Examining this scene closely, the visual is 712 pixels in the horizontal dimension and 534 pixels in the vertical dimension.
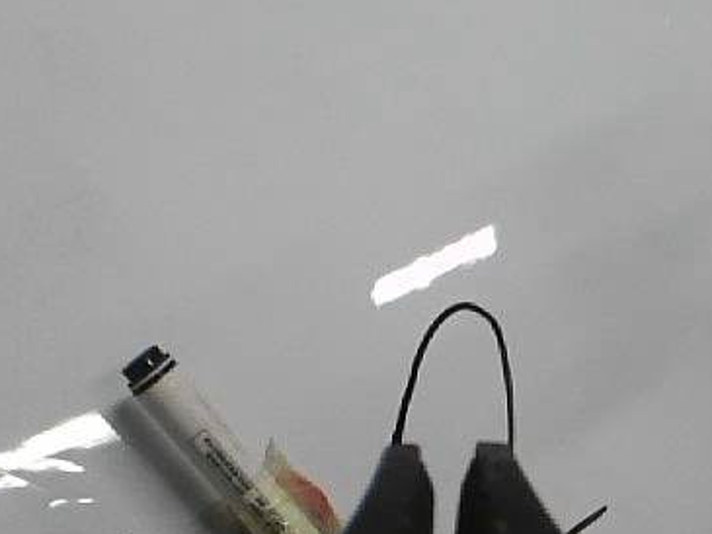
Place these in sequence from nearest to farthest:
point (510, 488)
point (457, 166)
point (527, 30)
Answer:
1. point (510, 488)
2. point (457, 166)
3. point (527, 30)

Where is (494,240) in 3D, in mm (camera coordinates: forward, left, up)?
(392, -57, 11)

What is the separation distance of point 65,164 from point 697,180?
1.018 ft

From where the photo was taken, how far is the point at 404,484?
9.9 centimetres

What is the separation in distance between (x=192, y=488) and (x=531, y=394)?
0.141 m

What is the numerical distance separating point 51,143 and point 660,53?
314mm

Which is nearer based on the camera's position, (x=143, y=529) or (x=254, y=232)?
(x=143, y=529)

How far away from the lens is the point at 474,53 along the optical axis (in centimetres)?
41.6

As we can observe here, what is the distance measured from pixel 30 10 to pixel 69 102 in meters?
0.032

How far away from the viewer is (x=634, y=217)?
0.442 meters

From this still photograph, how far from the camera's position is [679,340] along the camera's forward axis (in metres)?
0.435

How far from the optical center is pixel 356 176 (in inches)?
14.44

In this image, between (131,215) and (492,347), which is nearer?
(131,215)

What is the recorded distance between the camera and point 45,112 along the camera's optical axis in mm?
314

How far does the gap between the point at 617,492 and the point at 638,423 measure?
3.3 centimetres

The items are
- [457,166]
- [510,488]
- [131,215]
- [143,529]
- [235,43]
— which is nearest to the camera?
[510,488]

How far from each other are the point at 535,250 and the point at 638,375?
0.241 ft

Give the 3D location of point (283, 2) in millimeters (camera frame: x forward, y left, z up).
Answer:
(370, 27, 101)

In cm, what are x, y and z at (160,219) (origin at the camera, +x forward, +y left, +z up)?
(32.4, 6.4, 1.6)

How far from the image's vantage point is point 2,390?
11.34 inches

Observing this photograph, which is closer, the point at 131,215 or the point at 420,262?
the point at 131,215

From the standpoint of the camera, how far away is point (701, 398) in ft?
1.419

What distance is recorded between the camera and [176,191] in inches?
12.96
